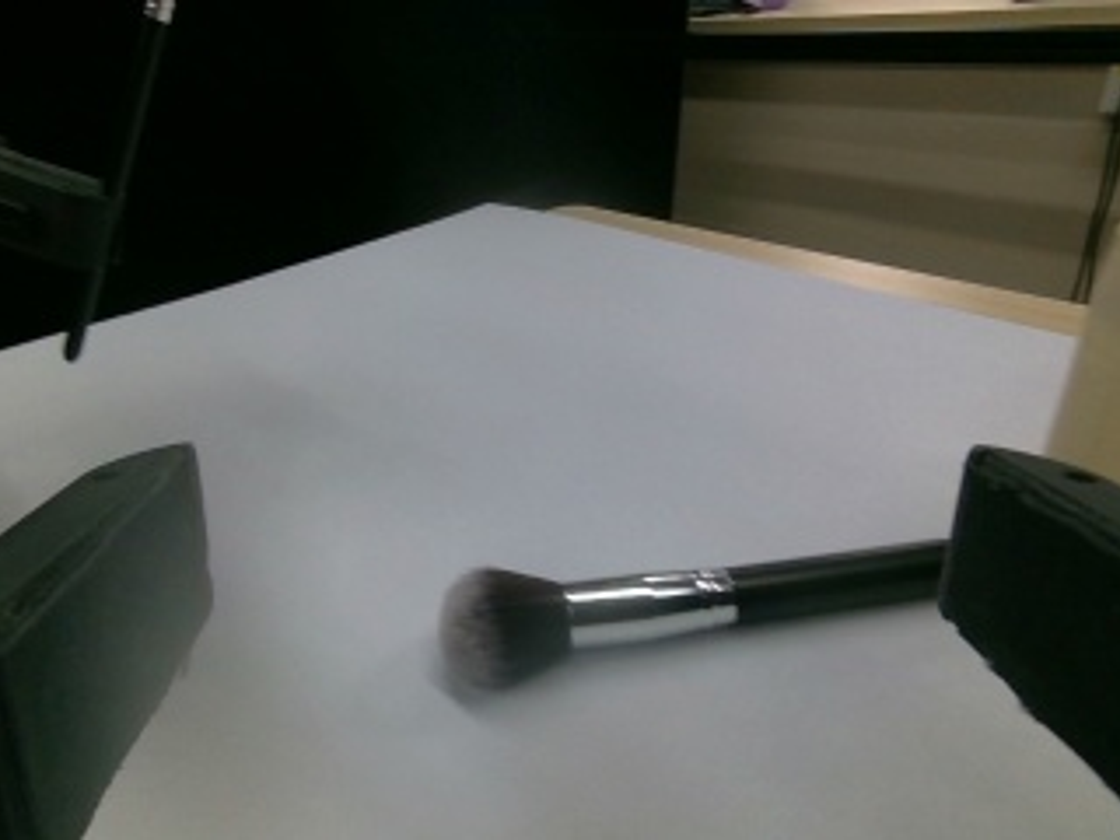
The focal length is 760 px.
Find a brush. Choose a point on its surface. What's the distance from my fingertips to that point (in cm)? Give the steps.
Where the fingertips would meet: at (562, 463), depth ≈ 11.2 cm
Brush: at (523, 621), depth ≈ 21.4 cm
Ahead = object depth − fingertip depth = 21.4 − 11.2 = 10.2 cm
Right of the fingertips ≈ -0.3 cm
Down from the fingertips ≈ 5.1 cm
Straight-line distance = √(ahead² + right² + down²) = √(10.2² + (-0.3)² + 5.1²) = 11.4 cm
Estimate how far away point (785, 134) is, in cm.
157.6
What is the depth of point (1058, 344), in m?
0.368
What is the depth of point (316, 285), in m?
0.547
